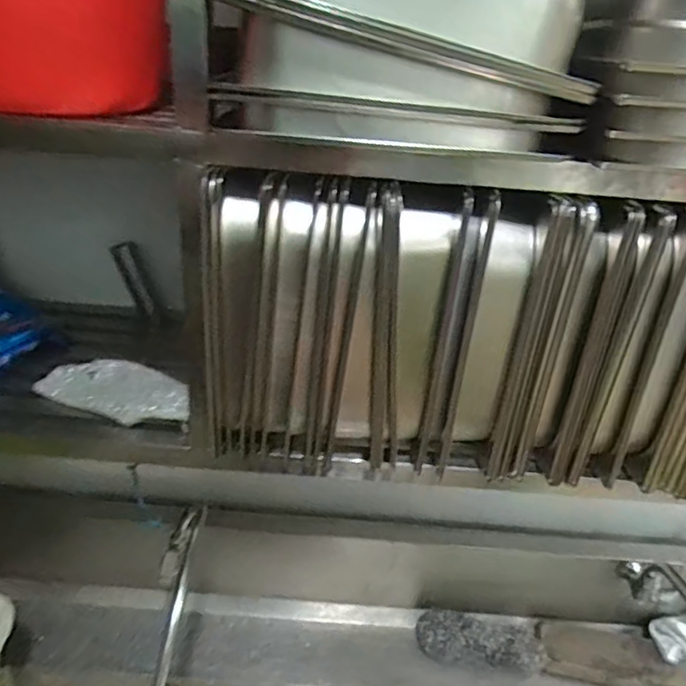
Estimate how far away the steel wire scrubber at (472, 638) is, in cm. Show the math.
Edges: (415, 632), (545, 651)
Actual size ~ 19.5 cm
Size in pixels = sqrt((545 - 415)**2 + (651 - 632)**2) = 131 px
Focal length ~ 590 px
Depth = focal length * actual size / size in pixels = 590 * 19.5 / 131 = 87.8 cm
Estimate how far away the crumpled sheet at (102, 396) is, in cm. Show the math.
Edges: (49, 372), (188, 420)
Actual size ~ 14.6 cm
Size in pixels = sqrt((188 - 49)**2 + (420 - 372)**2) = 147 px
Depth = focal length * actual size / size in pixels = 590 * 14.6 / 147 = 58.6 cm
